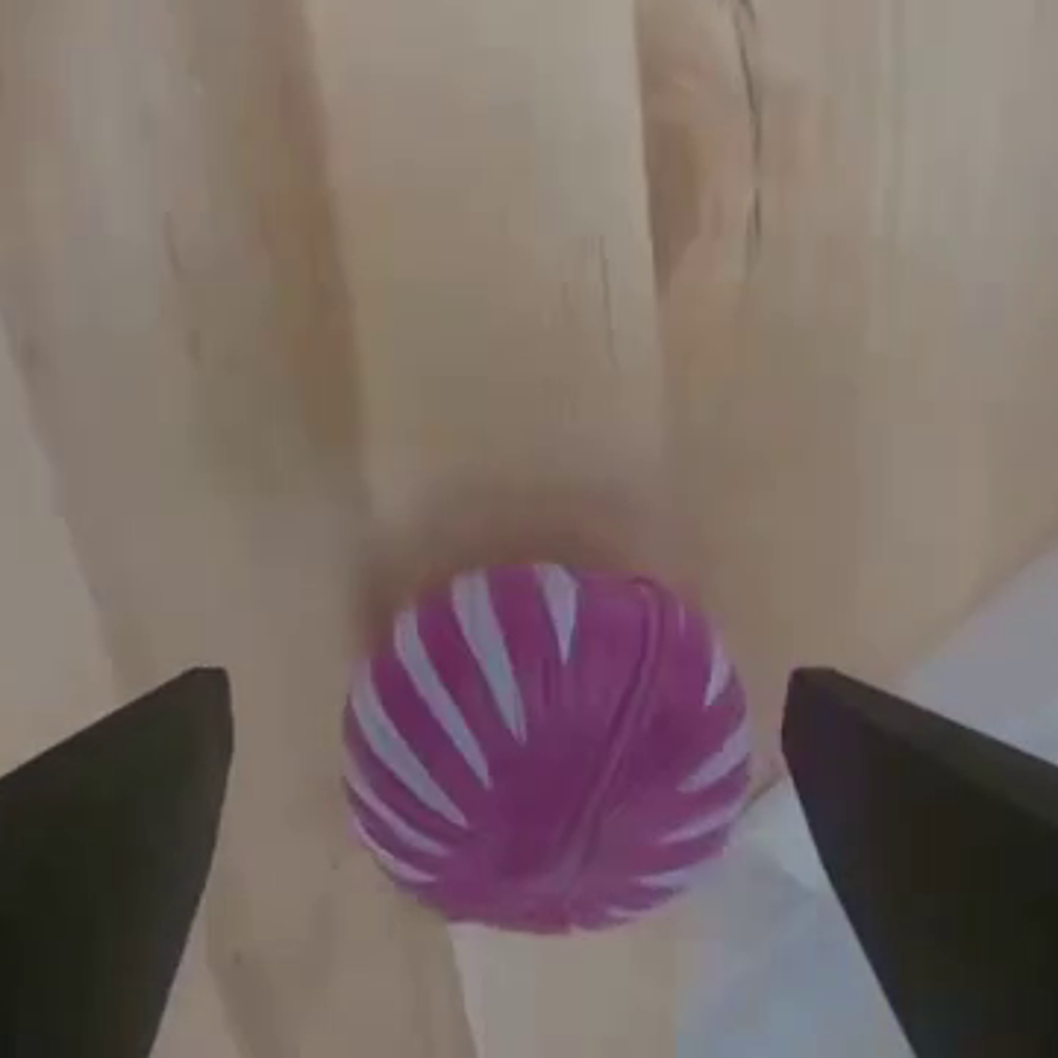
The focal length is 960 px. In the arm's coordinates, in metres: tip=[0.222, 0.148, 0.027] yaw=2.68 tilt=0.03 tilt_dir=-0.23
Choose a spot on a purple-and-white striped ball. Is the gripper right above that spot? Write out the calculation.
Purple-and-white striped ball: at (489, 794)
Spot straight below the gripper: (510, 560)
Error right in the image ≈ -0.004 m
Error up in the image ≈ -0.017 m
Image right, in the arm's axes = (cos(yaw), sin(yaw)) = (cos(2.68), sin(2.68)) = (-0.895, 0.445)
Image up, in the arm's axes = (-sin(yaw), cos(yaw)) = (-0.445, -0.895)
Move = error right × image right + error up × image up = -0.004 × (-0.895, 0.445) + (-0.017) × (-0.445, -0.895) = (0.011, 0.013) m
Goal = tip + move = (0.222, 0.148) + (0.011, 0.013) = (0.233, 0.161) m
Distance to move = √(0.011² + 0.013²) = 0.017 m
Lined up (within 0.02 m)? 0.017 < 0.02, so yes
